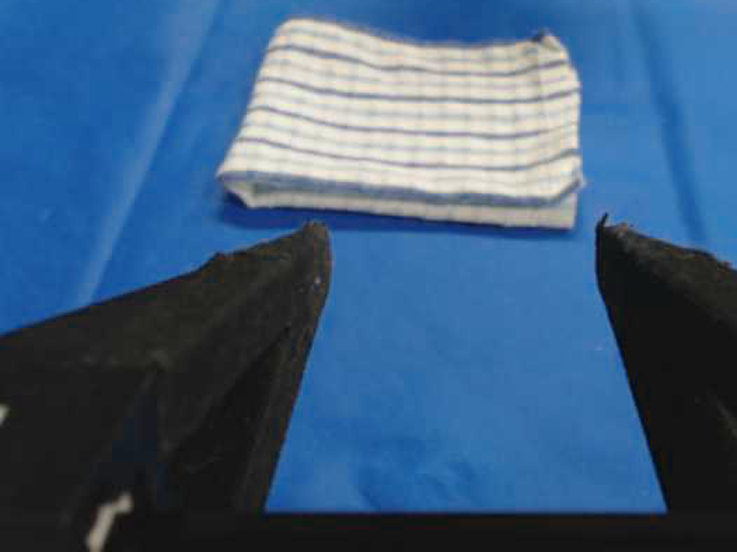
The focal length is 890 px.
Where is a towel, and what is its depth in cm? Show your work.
Position in the image: (366, 121)
Endpoints: (246, 112), (578, 132)
Apparent size = √((578 − 246)² + (132 − 112)²) = 333 px
Actual size ≈ 17.7 cm
Distance from the camera = focal length × actual size ÷ apparent size = 890 × 17.7 ÷ 333 = 47.3 cm
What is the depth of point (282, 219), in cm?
44.8
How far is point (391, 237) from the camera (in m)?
0.439
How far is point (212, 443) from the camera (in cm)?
12.8
